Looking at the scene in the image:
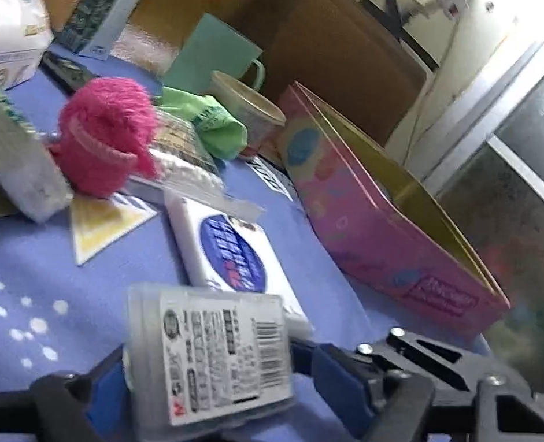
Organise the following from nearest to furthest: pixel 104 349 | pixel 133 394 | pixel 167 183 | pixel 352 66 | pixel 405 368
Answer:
1. pixel 133 394
2. pixel 104 349
3. pixel 405 368
4. pixel 167 183
5. pixel 352 66

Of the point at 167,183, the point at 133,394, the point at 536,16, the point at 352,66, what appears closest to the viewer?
the point at 133,394

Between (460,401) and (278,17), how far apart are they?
54.2 centimetres

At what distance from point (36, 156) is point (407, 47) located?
67.9cm

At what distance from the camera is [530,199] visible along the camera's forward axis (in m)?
0.70

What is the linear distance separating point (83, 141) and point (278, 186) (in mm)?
229

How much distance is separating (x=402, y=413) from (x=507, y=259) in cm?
75.2

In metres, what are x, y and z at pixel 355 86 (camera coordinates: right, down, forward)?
(0.134, -0.212, 0.648)

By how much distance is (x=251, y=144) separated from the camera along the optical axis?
1.334ft

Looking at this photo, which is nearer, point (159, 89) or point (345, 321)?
point (345, 321)

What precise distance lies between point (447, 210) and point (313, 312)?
642mm

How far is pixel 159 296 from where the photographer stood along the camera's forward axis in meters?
0.14

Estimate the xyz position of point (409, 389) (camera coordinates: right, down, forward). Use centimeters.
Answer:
(3.2, 3.8, 8.9)

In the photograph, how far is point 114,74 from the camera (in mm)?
379

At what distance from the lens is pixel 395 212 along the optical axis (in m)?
0.34

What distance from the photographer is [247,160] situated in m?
0.42

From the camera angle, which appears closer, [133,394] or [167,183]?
[133,394]

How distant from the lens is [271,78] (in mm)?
576

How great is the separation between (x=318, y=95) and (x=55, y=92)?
433 millimetres

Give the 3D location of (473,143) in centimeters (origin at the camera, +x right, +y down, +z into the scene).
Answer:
(41.4, -16.3, 80.3)

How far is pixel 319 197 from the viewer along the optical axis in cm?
40.6

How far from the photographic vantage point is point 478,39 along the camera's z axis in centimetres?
71.8

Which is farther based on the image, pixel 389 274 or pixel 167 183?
pixel 389 274
